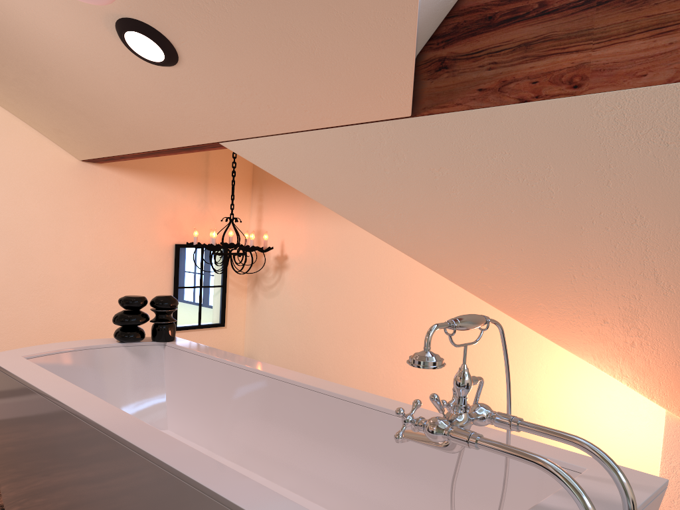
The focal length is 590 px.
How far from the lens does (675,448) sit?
212 centimetres

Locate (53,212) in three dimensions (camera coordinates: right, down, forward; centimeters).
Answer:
(-176, -41, 361)

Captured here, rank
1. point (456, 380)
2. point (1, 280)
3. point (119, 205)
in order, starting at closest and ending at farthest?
point (456, 380), point (1, 280), point (119, 205)

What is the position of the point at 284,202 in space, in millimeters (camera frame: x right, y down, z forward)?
(-414, -570, 4393)

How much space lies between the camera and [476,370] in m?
3.29

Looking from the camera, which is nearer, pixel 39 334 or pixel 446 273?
pixel 446 273

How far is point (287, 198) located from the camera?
437 cm

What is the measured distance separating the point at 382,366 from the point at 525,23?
249 centimetres

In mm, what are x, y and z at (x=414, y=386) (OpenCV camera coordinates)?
(456, 662, 3595)

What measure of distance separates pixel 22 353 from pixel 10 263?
4.82 feet

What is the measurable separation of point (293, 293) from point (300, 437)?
237cm

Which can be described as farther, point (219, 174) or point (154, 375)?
point (219, 174)

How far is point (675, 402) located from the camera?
2042 millimetres

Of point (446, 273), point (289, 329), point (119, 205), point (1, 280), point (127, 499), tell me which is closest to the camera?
point (127, 499)

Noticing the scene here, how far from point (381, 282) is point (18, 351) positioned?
2121 mm

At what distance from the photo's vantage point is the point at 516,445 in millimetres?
1488

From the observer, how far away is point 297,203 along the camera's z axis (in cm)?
429

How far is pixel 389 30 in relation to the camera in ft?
5.27

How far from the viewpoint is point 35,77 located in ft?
9.19

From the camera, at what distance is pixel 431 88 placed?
186 cm

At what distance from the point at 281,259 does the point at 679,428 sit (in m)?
2.92

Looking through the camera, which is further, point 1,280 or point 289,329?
point 289,329

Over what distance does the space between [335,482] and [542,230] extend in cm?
105
